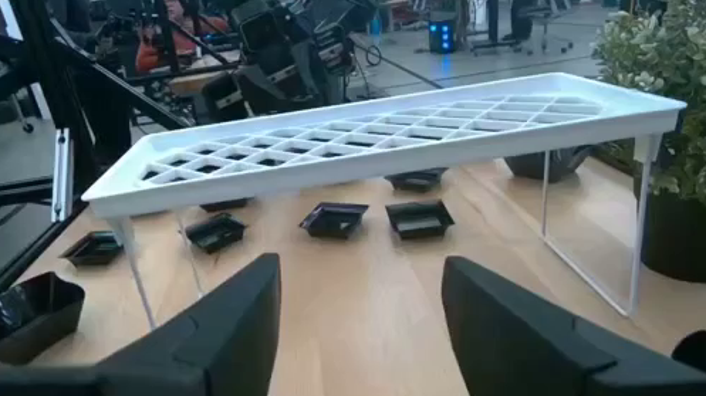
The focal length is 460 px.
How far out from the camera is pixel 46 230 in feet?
1.937

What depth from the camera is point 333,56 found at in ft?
1.905

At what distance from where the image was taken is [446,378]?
0.940 feet

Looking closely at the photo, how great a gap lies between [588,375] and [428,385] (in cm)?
24.3

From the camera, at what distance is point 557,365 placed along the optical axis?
0.210 ft

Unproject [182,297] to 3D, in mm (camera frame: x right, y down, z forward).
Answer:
(-148, 86, 389)

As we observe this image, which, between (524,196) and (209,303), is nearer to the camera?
(209,303)

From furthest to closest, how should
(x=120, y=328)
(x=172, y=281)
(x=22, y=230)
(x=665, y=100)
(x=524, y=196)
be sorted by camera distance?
(x=22, y=230) → (x=524, y=196) → (x=172, y=281) → (x=120, y=328) → (x=665, y=100)

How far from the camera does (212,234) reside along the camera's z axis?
479 millimetres

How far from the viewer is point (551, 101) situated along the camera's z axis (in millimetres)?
333

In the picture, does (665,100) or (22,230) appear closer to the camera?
(665,100)

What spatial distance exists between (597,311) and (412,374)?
142mm

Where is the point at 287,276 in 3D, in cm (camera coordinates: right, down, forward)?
(-5.8, 6.9, 40.4)

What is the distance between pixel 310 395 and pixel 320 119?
0.200 meters

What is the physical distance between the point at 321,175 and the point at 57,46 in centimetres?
59.7

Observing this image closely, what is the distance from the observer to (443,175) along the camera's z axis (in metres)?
0.570

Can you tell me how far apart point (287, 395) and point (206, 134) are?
0.653ft

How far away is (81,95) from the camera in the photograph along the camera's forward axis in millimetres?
690

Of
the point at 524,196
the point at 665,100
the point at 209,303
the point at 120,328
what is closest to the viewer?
the point at 209,303

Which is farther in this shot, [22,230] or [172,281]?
[22,230]

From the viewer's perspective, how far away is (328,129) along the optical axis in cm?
34.0

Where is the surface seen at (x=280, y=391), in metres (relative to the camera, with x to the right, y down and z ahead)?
(-0.046, 0.123, 0.288)

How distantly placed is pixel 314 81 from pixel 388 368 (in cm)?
37.1
